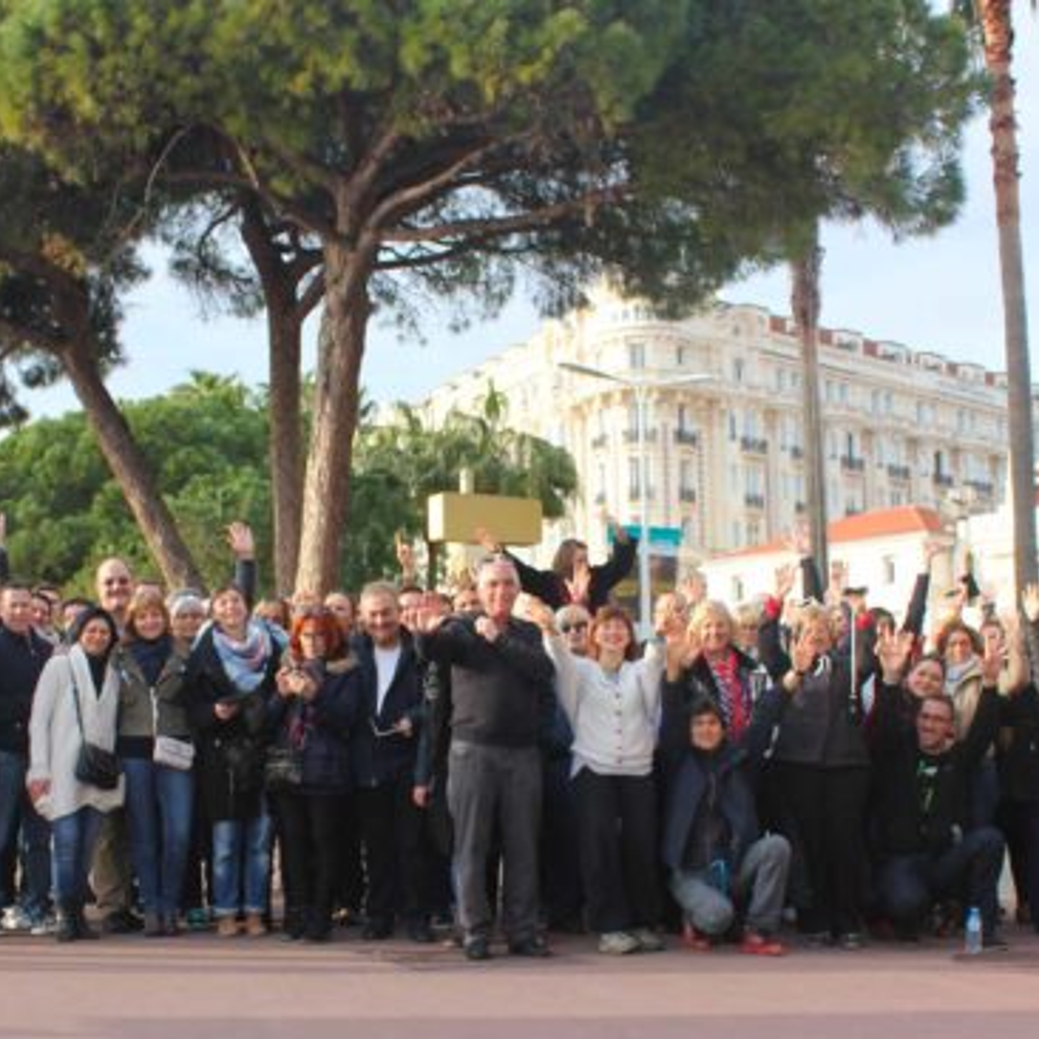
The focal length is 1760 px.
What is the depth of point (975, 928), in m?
9.305
